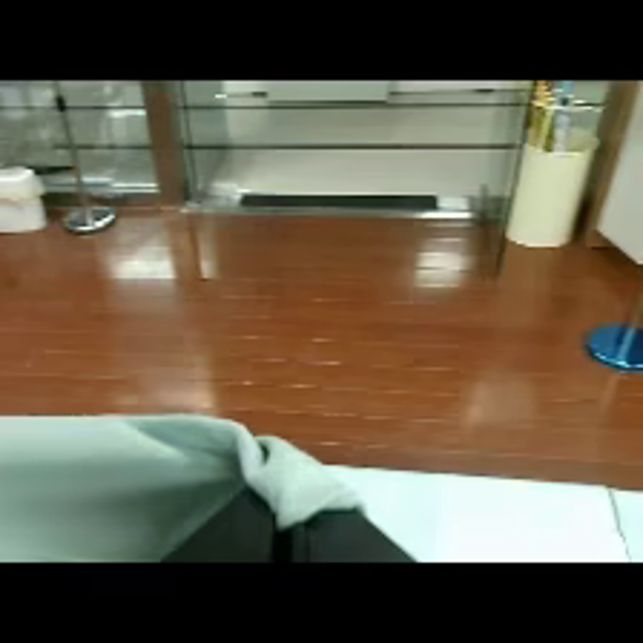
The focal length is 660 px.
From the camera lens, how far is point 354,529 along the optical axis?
14.9 cm
